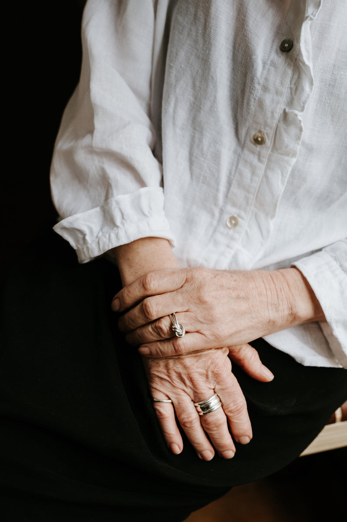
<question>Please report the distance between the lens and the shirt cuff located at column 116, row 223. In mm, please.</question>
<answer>564 millimetres.</answer>
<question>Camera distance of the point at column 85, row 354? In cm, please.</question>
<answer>54.3 centimetres.</answer>
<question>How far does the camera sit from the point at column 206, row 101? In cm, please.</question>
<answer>57.1 centimetres.</answer>
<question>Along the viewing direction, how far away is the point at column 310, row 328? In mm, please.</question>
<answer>612 millimetres.</answer>
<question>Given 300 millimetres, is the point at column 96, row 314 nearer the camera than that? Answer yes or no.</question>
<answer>No.</answer>
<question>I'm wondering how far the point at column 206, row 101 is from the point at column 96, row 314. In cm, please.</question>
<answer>25.6 centimetres.</answer>
